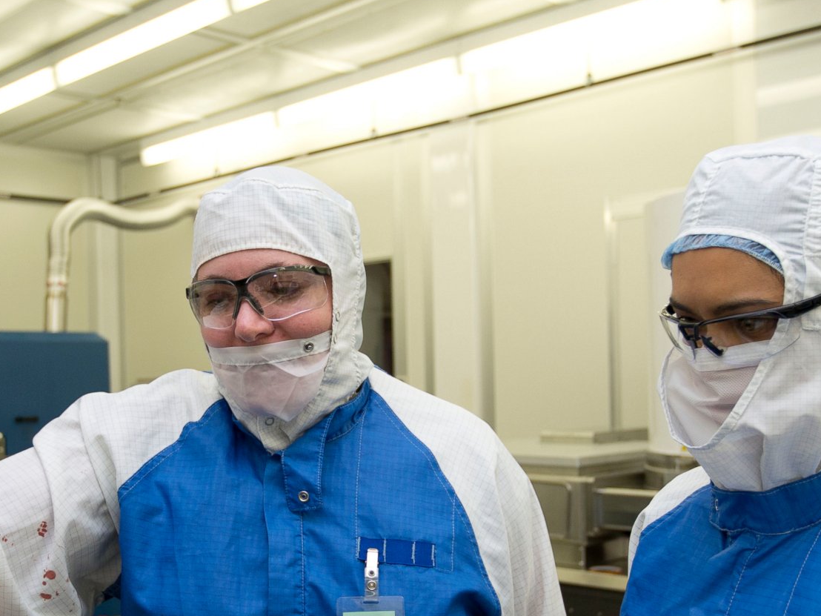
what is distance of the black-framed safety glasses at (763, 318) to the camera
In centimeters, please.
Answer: Around 99.0 cm.
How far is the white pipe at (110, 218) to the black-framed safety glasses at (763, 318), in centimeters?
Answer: Around 311.7 cm.
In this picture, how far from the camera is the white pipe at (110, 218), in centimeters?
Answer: Around 388.7 cm.
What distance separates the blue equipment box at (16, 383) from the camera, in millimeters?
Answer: Around 3076 mm.
